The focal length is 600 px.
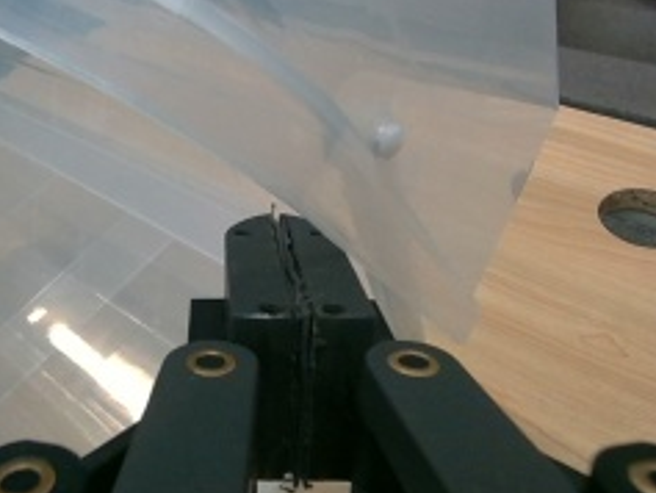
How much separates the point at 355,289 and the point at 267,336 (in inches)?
0.60

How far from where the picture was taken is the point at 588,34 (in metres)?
1.574

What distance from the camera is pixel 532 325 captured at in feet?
1.126

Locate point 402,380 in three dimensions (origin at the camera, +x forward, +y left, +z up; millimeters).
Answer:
(72, -8, -15)

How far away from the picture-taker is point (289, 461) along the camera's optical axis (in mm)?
86

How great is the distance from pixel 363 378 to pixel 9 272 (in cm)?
37.4

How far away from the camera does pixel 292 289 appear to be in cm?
8.8

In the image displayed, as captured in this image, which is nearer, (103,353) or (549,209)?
(103,353)

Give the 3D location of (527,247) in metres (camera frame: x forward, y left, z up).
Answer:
(0.379, -0.115, 0.000)

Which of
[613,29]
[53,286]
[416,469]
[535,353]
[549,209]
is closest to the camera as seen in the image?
[416,469]

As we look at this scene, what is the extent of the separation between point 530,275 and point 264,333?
0.311 meters

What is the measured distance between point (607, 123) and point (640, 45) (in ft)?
4.132

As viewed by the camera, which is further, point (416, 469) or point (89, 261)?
point (89, 261)

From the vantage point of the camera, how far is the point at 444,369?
0.075 m

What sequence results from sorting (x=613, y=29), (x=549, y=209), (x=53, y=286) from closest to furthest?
(x=53, y=286) < (x=549, y=209) < (x=613, y=29)

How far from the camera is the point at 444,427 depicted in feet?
0.210

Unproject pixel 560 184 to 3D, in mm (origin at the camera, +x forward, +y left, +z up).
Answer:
(413, -146, 40)

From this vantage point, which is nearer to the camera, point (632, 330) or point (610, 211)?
point (632, 330)

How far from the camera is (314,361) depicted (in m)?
0.081

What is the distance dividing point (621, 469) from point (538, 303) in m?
0.302

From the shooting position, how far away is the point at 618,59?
58.81 inches

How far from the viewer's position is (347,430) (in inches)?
3.32
